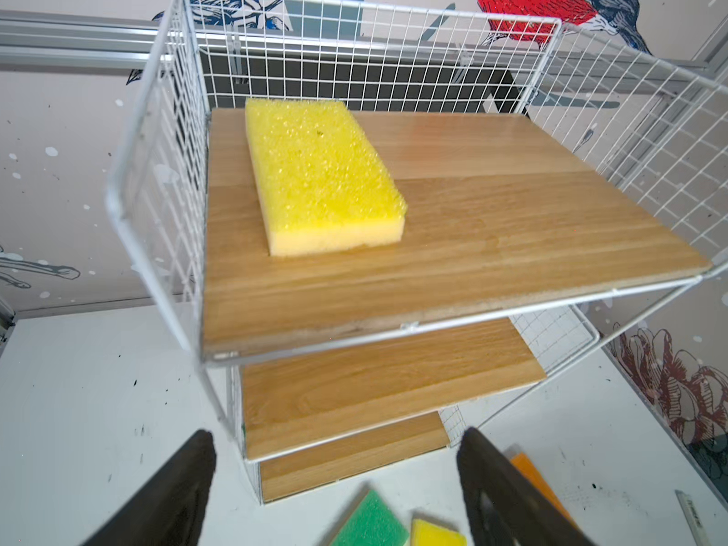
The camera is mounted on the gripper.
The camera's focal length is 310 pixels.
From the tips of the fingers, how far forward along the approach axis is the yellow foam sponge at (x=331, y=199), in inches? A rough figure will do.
3
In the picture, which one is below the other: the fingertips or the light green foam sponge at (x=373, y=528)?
the light green foam sponge at (x=373, y=528)
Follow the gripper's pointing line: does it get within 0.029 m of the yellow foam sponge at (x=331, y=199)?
no
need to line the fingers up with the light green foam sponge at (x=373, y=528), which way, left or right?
right
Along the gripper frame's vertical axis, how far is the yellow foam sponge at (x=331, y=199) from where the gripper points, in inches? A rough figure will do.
2 up
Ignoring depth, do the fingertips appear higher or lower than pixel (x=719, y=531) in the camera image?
higher
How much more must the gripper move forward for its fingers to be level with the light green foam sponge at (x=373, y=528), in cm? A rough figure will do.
15
